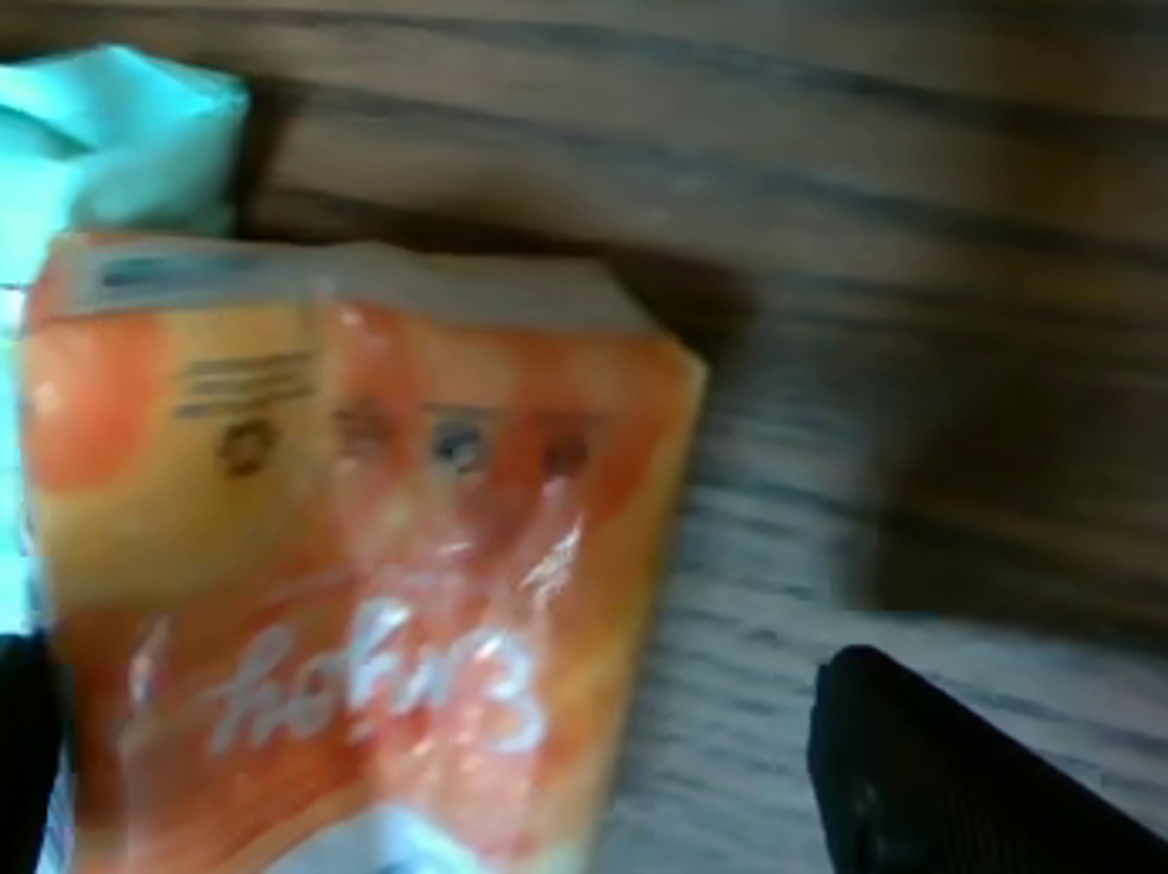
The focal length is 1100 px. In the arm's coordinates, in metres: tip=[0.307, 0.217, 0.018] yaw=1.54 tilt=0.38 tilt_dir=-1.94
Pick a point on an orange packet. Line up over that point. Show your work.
Orange packet: pixel (359, 433)
Spot straight below the gripper: (440, 697)
Gap right in the image ~ -0.005 m
Gap up in the image ~ 0.026 m
Image right, in the arm's axes = (cos(yaw), sin(yaw)) = (cos(1.54), sin(1.54)) = (0.031, 1.000)
Image up, in the arm's axes = (-sin(yaw), cos(yaw)) = (-1.000, 0.031)
Move = gap right * image right + gap up * image up = -0.005 * (0.031, 1.000) + 0.026 * (-1.000, 0.031) = (-0.026, -0.004) m
Goal = tip + move = (0.307, 0.217) + (-0.026, -0.004) = (0.281, 0.213) m
Length of the move = sqrt((-0.026)**2 + (-0.004)**2) = 0.026 m
Lined up already (within 0.02 m)? 0.026 >= 0.02, so no
